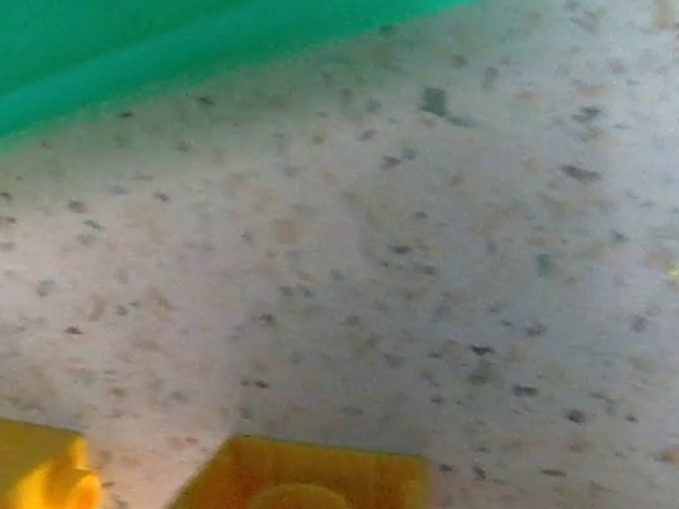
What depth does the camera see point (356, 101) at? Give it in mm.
99

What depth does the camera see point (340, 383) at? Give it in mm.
105

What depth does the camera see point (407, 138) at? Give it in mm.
98

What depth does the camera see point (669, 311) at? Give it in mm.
95

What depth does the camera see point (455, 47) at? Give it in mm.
95

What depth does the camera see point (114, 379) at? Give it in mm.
113

